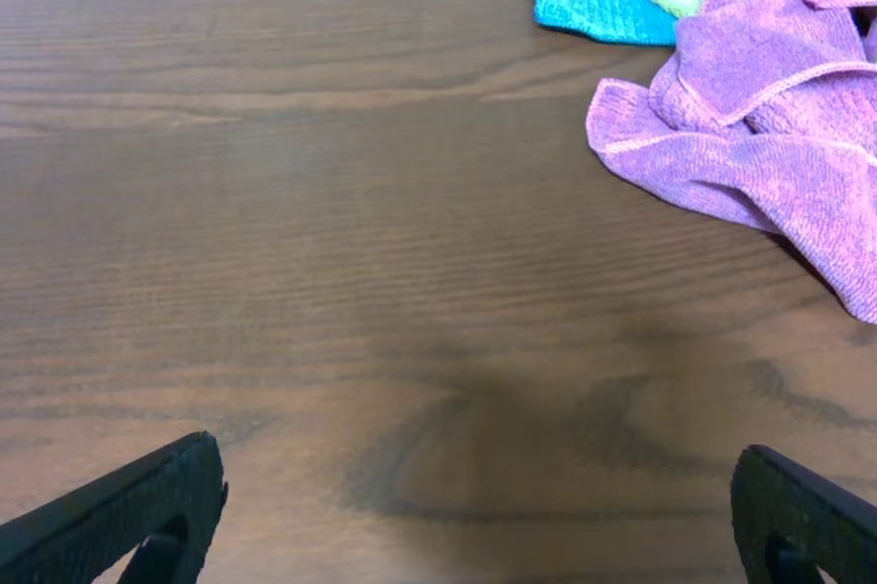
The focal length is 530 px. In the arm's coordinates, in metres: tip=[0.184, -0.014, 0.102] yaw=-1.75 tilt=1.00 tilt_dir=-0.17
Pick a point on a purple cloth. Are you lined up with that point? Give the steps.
Purple cloth: at (768, 137)
Spot straight below the gripper: (478, 553)
Error right in the picture: about 0.134 m
Error up in the picture: about 0.170 m
Picture right, in the arm's axes = (cos(yaw), sin(yaw)) = (cos(-1.75), sin(-1.75)) = (-0.178, -0.984)
Picture up, in the arm's axes = (-sin(yaw), cos(yaw)) = (0.984, -0.178)
Move = error right * picture right + error up * picture up = 0.134 * (-0.178, -0.984) + 0.170 * (0.984, -0.178) = (0.143, -0.162) m
New position = tip + move = (0.184, -0.014) + (0.143, -0.162) = (0.327, -0.176) m
Length of the move = sqrt(0.143^2 + (-0.162)^2) = 0.216 m
Lined up (within 0.02 m)? 0.216 >= 0.02, so no
